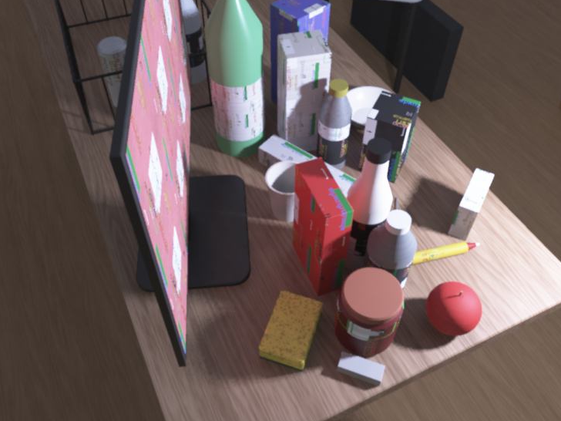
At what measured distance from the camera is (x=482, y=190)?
82.7cm

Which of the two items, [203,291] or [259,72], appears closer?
[203,291]

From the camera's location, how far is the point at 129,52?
0.432m

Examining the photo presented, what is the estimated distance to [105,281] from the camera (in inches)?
69.71

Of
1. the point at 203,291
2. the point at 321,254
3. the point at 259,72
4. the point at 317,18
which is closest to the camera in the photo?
the point at 321,254

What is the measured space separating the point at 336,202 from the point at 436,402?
1082 millimetres

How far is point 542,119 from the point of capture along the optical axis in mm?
2280

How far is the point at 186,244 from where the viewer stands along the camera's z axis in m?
0.702

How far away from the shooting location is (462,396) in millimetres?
1537

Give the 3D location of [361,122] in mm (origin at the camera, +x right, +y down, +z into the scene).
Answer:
(152, -167, 1025)

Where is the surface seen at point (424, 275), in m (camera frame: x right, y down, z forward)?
(0.216, 0.097, 0.814)

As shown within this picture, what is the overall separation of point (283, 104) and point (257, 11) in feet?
1.568

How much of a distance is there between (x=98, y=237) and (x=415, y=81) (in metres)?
1.490

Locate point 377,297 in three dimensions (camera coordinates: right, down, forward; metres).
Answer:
(0.121, 0.107, 0.675)

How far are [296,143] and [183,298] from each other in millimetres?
417

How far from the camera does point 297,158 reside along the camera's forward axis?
917 millimetres

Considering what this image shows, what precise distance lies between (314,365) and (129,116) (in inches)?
17.99

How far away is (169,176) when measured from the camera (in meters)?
0.585

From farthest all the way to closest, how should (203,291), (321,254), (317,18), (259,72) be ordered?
(317,18)
(259,72)
(203,291)
(321,254)

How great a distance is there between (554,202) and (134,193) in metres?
1.945

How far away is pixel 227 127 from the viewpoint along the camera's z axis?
3.017 feet

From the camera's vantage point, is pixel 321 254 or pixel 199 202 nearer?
pixel 321 254

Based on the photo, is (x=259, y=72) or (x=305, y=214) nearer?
(x=305, y=214)
